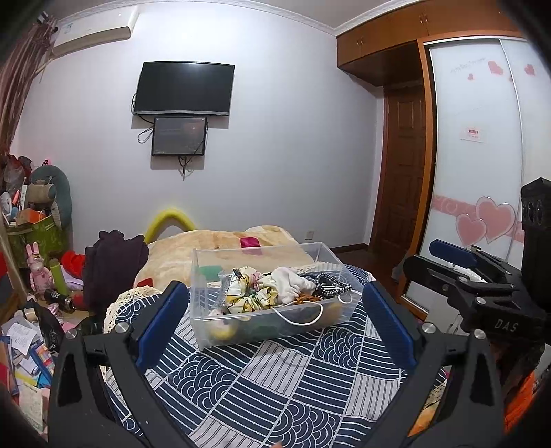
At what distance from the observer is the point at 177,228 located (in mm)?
1525

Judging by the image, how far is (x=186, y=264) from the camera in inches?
26.19

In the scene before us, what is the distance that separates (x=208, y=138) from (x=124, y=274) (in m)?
1.177

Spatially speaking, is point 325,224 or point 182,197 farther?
point 325,224

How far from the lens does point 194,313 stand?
22.9 cm

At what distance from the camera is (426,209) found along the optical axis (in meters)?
1.143

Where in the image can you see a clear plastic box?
(203,331)

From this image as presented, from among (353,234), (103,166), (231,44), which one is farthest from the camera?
(353,234)

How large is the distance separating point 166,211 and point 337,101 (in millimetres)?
1859

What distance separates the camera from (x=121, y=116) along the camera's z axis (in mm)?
1101

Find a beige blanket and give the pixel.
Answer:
[206,244]

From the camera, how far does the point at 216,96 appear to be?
1321 mm

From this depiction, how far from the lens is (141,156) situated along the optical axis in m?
1.272

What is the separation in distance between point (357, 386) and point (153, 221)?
5.360ft

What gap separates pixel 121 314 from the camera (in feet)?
0.860

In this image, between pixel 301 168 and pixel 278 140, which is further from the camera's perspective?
pixel 301 168

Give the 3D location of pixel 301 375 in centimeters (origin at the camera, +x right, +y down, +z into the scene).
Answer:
(3.4, 20.4, 23.0)

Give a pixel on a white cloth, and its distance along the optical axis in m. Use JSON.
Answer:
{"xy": [291, 282], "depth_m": 0.296}

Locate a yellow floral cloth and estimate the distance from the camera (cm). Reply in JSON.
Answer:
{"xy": [246, 293], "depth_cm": 28.4}

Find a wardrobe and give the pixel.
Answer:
(475,137)

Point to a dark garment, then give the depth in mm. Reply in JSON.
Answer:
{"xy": [110, 265], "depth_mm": 590}

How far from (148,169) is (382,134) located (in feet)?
7.834

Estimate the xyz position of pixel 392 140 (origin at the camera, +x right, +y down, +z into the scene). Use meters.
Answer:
(1.292, -0.907, 1.964)
